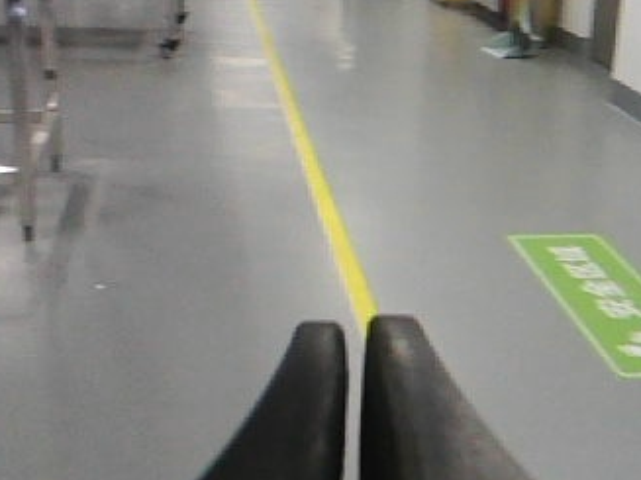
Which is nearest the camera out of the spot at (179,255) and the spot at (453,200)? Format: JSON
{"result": "spot at (179,255)"}
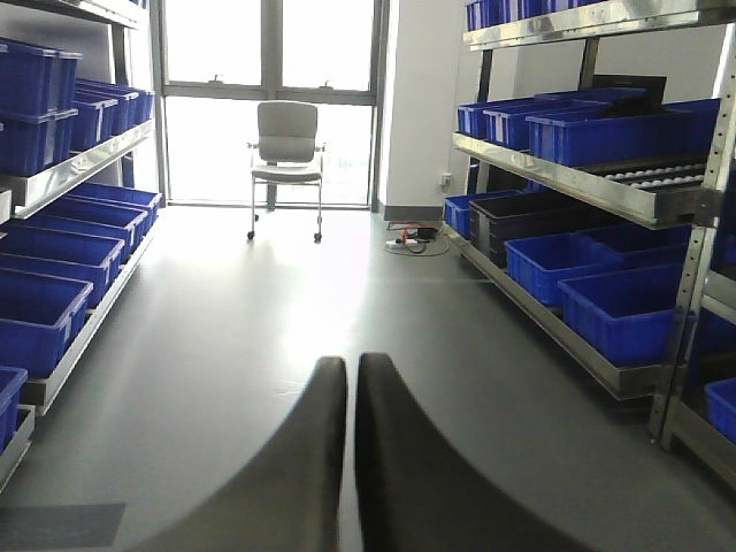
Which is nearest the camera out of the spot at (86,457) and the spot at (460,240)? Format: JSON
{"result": "spot at (86,457)"}
